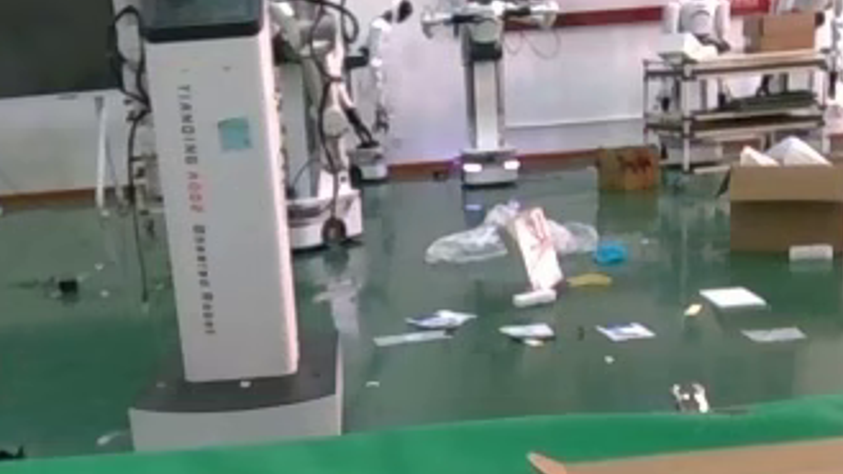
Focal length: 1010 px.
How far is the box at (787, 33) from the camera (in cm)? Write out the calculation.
Real span ≈ 38.9 cm
Edge pixels: (744, 33), (816, 33)
Apparent span = 816 - 744 = 72 px
Depth = focal length * real span / apparent span = 1010 * 38.9 / 72 = 545.7 cm
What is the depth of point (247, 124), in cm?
236.1
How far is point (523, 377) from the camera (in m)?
3.159
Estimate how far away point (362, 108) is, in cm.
605.5
